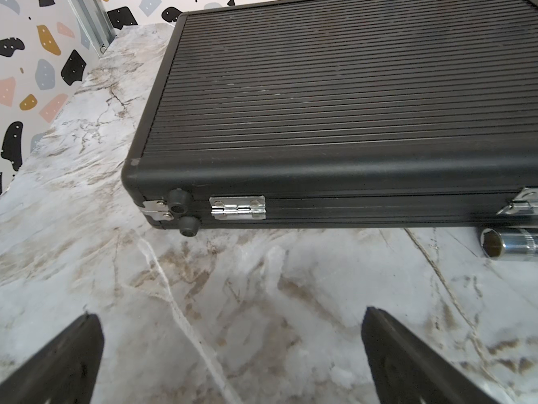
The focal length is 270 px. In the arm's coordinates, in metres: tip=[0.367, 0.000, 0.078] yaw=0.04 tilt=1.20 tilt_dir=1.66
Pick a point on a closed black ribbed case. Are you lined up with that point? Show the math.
Closed black ribbed case: pixel (352, 95)
Where the gripper would land if lowered straight down: (250, 362)
Error right in the picture: about 0.076 m
Error up in the picture: about 0.121 m
Picture right, in the arm's axes = (cos(yaw), sin(yaw)) = (cos(0.04), sin(0.04)) = (0.999, 0.040)
Picture up, in the arm's axes = (-sin(yaw), cos(yaw)) = (-0.040, 0.999)
Move = error right * picture right + error up * picture up = 0.076 * (0.999, 0.040) + 0.121 * (-0.040, 0.999) = (0.071, 0.124) m
Goal = tip + move = (0.367, 0.000) + (0.071, 0.124) = (0.438, 0.124) m
Distance to move = sqrt(0.071^2 + 0.124^2) = 0.143 m
Lined up (within 0.02 m)? 0.143 >= 0.02, so no
